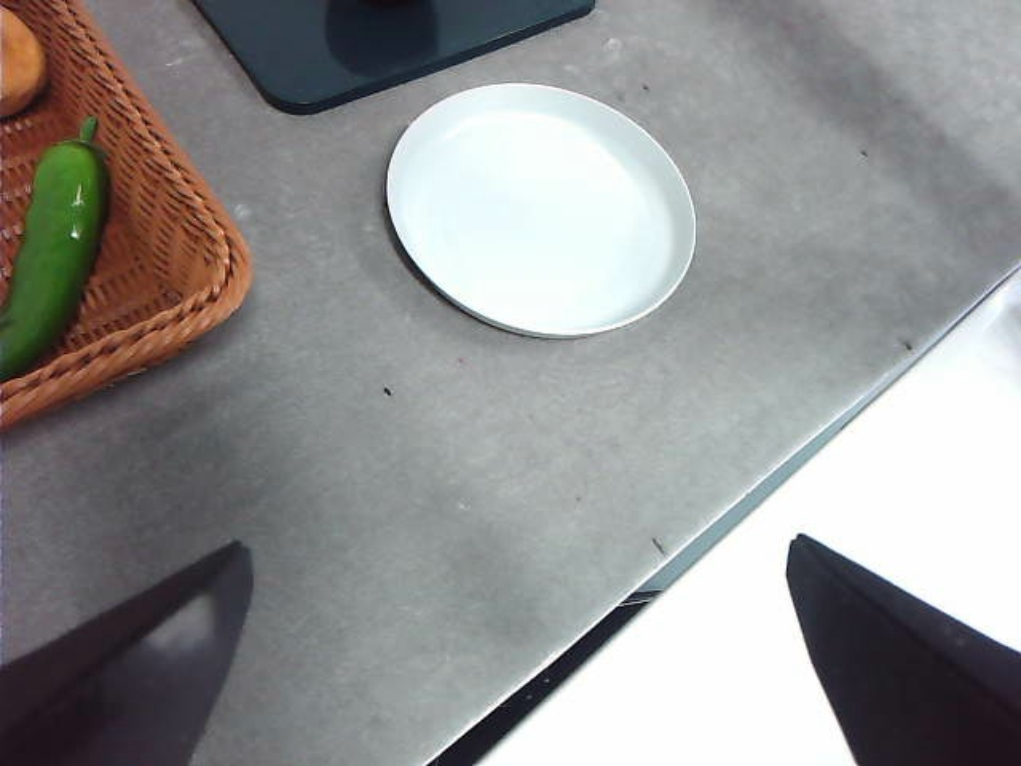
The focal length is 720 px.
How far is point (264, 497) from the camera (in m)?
0.339
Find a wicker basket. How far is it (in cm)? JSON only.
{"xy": [171, 275], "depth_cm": 36.0}
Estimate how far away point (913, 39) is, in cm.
59.8
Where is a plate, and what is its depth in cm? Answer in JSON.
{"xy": [540, 208], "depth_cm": 44.2}
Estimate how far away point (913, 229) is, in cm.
49.8
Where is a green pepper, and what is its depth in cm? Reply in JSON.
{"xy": [66, 216], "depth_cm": 34.1}
